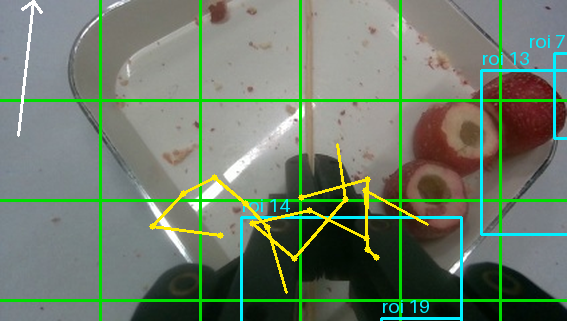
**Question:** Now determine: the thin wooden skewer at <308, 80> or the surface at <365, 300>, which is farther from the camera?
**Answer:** thin wooden skewer at <308, 80>

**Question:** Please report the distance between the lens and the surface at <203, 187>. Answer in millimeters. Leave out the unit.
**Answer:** 109

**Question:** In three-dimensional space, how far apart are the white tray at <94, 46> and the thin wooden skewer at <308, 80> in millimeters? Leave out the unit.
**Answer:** 84

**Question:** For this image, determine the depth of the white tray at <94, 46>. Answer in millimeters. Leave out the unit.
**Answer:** 107

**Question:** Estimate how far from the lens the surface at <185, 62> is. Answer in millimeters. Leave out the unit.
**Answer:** 123

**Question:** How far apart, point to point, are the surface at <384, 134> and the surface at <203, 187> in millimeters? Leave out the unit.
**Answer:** 78

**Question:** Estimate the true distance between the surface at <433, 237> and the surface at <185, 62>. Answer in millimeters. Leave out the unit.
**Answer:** 119

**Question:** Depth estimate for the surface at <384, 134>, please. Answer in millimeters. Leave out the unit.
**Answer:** 124

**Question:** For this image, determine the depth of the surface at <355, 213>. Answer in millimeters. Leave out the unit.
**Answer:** 75

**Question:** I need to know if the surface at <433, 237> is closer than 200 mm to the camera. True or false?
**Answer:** true

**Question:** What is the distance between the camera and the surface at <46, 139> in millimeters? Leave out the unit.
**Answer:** 110

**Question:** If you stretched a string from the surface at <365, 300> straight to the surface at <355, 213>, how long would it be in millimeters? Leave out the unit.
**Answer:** 21

